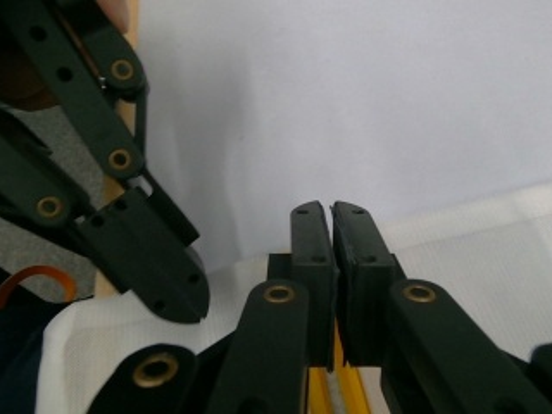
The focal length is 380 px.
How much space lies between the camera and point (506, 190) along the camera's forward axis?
12.8 cm

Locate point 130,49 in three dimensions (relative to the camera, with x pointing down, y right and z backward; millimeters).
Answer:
(-40, -37, -96)

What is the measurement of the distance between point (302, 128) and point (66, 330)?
0.360 ft

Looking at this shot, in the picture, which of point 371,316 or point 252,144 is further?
point 252,144

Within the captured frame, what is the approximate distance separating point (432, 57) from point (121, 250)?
0.146 m

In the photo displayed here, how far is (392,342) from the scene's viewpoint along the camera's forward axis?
66 mm

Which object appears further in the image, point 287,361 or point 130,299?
point 130,299

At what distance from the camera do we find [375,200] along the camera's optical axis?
0.133 metres

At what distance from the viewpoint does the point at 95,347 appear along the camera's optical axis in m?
0.122

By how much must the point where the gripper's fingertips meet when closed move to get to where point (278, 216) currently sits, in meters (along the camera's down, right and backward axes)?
(-0.003, -0.014, -0.024)

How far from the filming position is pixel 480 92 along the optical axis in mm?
149

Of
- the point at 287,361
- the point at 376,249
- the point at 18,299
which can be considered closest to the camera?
the point at 287,361

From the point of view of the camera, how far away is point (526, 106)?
0.468 ft

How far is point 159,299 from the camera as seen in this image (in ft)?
0.335

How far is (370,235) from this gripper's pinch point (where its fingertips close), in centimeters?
3.5

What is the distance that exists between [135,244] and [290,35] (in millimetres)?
127

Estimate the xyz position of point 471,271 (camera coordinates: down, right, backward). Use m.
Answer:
(0.020, 0.059, -0.110)

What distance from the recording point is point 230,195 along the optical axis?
0.466ft

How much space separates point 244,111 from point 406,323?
0.404ft

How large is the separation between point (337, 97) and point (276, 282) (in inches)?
4.35

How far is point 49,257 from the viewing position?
87.7 centimetres

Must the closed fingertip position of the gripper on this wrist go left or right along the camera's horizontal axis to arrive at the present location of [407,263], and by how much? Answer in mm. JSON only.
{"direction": "right", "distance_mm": 26}

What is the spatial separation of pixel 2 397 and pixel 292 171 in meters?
0.166

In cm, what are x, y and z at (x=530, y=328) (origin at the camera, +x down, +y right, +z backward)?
(3.4, 7.2, -10.2)

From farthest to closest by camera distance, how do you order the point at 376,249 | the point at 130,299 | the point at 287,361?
the point at 130,299 → the point at 376,249 → the point at 287,361

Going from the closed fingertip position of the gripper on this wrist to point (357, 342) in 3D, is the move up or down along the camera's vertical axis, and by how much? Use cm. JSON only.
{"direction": "down", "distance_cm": 2.0}

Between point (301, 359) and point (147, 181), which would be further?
point (147, 181)
